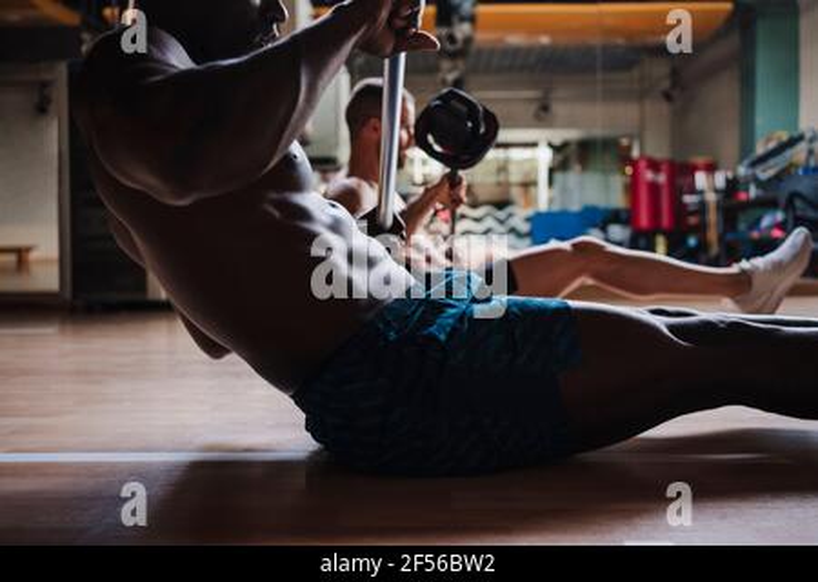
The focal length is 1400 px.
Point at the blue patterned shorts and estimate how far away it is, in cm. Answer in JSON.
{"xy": [446, 384], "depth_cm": 222.8}
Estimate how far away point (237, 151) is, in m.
2.022
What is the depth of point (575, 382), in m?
2.238
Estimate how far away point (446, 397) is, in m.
2.228
